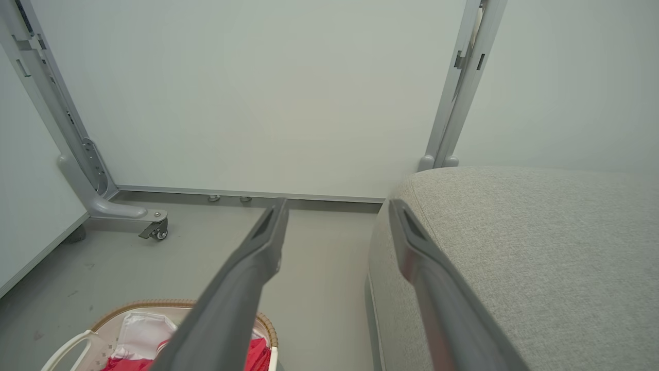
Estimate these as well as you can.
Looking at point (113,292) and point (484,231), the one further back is point (113,292).
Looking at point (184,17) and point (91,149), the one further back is point (91,149).
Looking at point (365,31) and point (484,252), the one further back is point (365,31).
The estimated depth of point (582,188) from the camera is 14 inches.
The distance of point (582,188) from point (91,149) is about 44 inches.
